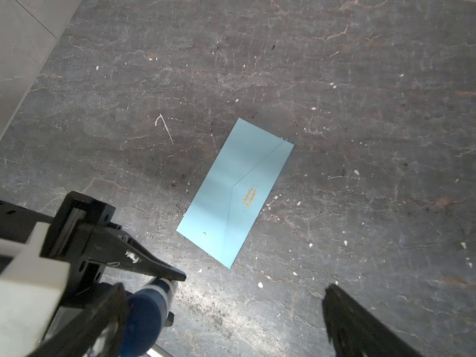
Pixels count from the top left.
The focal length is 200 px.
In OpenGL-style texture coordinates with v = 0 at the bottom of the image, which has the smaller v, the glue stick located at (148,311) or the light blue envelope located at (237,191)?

the glue stick

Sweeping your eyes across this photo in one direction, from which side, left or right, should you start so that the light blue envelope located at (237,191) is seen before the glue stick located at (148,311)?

right

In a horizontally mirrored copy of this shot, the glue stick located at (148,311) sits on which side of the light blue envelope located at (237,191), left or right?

right

